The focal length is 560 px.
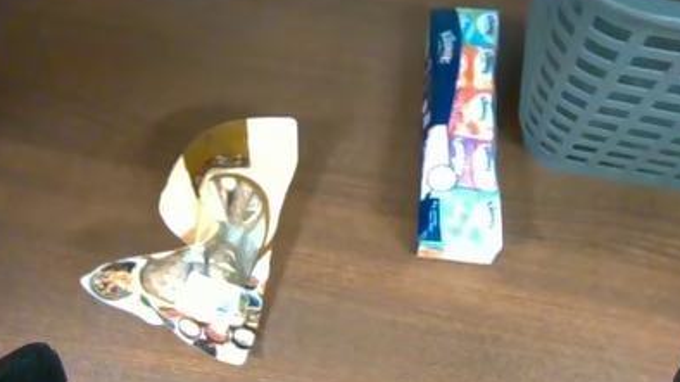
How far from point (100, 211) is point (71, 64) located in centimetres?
18.7

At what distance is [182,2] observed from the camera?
0.673 meters

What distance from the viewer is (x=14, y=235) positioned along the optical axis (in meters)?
0.556

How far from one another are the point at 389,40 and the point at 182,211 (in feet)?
0.998

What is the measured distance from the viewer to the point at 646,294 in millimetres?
500

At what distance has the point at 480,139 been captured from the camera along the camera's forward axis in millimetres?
510

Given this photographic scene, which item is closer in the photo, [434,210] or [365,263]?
[434,210]

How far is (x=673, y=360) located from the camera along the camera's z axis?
474 mm

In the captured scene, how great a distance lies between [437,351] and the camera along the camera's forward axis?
0.490 metres

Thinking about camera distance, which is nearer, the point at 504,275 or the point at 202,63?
the point at 504,275

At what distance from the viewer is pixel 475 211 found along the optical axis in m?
0.481

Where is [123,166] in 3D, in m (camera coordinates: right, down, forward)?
(-0.215, -0.025, 0.583)

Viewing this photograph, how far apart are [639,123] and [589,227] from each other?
137 millimetres

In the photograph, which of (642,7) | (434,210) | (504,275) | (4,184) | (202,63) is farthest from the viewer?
(202,63)

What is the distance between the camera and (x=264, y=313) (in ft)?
1.679

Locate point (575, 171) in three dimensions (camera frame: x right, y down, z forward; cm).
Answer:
(24.1, -1.9, 55.1)

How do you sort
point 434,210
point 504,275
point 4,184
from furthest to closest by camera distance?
point 4,184 → point 504,275 → point 434,210

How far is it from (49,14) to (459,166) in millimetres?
508

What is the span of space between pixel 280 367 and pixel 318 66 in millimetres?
320

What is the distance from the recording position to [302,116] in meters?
0.599

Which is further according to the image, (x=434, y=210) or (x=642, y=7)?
(x=434, y=210)

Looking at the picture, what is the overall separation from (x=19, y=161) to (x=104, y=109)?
0.094 m

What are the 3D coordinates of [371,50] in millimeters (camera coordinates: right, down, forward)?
(37, -159, 632)
